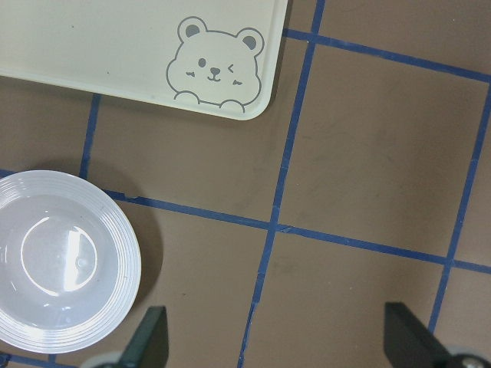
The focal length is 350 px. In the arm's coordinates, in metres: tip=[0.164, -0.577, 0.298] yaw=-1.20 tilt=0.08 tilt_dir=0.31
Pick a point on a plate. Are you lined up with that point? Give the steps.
Plate: pixel (70, 264)
Where the gripper would land: (256, 225)
Gap right in the picture ≈ -0.234 m
Gap up in the picture ≈ -0.043 m
Picture right, in the arm's axes = (cos(yaw), sin(yaw)) = (cos(-1.20), sin(-1.20)) = (0.362, -0.932)
Picture up, in the arm's axes = (-sin(yaw), cos(yaw)) = (0.932, 0.362)
Move = gap right × picture right + gap up × picture up = -0.234 × (0.362, -0.932) + (-0.043) × (0.932, 0.362) = (-0.125, 0.203) m
New position = tip + move = (0.164, -0.577) + (-0.125, 0.203) = (0.039, -0.374) m
Distance to move = √((-0.125)² + 0.203²) = 0.238 m
Lined up (within 0.02 m)? 0.238 ≥ 0.02, so no
